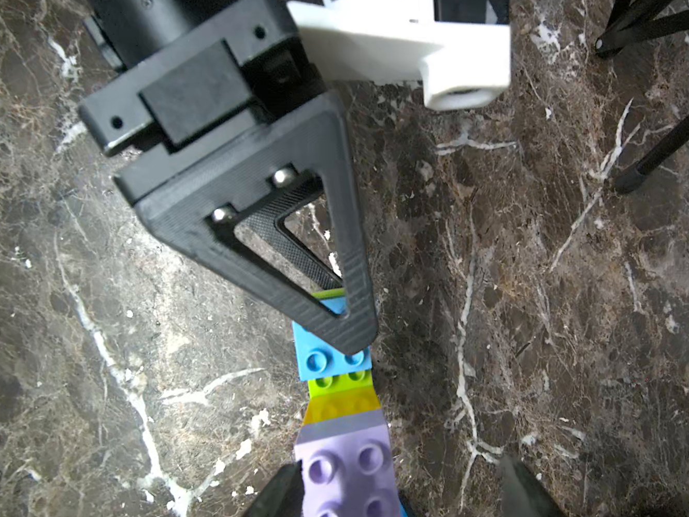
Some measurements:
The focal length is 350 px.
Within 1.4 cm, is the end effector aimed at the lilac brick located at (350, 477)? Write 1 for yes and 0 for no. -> 0
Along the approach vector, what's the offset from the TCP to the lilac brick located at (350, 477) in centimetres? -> around 1.6 cm
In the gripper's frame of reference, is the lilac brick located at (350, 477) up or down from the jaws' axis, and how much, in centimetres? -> down 2.2 cm
